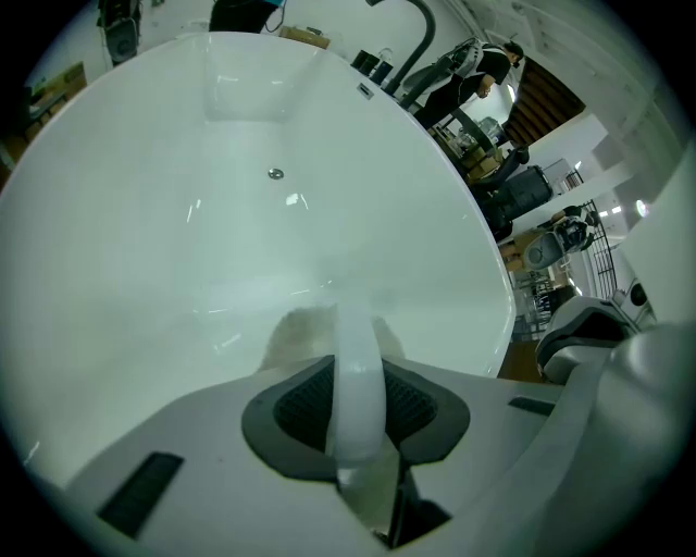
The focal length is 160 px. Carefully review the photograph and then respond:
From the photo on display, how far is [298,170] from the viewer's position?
63.1 cm

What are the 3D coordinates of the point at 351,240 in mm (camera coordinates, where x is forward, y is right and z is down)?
(476, 9, -108)

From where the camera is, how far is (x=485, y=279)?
25.4 centimetres

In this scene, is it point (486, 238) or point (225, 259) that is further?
point (225, 259)

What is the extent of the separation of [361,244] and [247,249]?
34.2 cm

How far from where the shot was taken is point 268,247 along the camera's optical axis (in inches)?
18.93

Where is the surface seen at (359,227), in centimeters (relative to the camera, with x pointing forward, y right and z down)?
(45.5, 3.1, -14.1)

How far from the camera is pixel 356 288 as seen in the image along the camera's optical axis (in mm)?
464

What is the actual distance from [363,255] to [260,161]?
1.961 feet

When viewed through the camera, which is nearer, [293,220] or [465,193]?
[465,193]

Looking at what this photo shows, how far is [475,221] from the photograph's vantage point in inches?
9.82

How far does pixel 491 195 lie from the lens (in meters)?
1.293

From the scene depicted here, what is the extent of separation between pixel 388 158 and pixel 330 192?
0.763 feet

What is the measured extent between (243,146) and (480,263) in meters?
0.938

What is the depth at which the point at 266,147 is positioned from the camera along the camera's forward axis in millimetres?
590

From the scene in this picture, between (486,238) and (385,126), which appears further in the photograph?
(385,126)

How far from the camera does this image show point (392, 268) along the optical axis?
1.324 ft

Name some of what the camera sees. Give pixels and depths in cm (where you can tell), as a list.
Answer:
- cloth (356,366)
- tub wall (196,239): 37.6 cm
